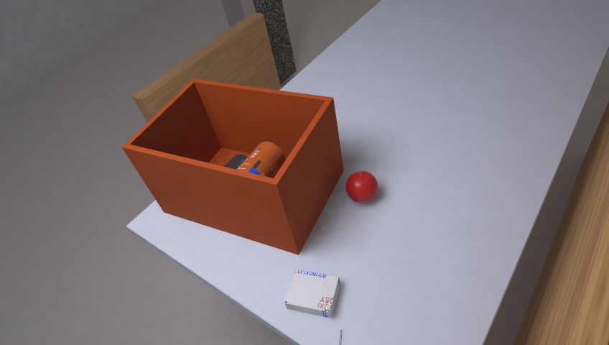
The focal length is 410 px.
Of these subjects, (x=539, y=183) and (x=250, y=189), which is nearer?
(x=250, y=189)

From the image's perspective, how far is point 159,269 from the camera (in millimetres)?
1873

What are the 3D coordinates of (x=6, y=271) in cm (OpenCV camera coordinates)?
(-147.5, 48.9, 202.1)

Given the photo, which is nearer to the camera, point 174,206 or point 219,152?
point 174,206

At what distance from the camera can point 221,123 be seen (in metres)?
1.073

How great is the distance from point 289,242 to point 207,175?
21.6 cm

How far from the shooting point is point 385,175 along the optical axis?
98.0 cm

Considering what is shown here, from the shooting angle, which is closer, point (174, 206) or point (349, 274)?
point (349, 274)

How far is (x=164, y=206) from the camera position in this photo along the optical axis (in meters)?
0.990

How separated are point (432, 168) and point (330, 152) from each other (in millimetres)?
256

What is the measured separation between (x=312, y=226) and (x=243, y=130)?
32.7cm

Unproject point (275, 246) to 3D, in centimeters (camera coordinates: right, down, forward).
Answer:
(-6.3, 16.1, 88.1)

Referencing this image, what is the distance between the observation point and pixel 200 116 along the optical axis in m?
1.050

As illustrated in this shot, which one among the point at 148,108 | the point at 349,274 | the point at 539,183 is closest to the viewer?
the point at 349,274

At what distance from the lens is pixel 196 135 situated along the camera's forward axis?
1.049 metres

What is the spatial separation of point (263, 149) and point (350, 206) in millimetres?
235

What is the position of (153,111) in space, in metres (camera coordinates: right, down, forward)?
(-0.688, -0.279, 1.854)

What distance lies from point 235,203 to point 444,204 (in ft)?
1.480

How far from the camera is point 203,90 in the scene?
3.309 feet

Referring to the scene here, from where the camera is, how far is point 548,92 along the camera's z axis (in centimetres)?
109.0

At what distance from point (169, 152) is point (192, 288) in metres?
0.981

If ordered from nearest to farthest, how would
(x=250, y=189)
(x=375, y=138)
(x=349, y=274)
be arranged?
(x=250, y=189) < (x=349, y=274) < (x=375, y=138)

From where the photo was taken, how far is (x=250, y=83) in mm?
2307
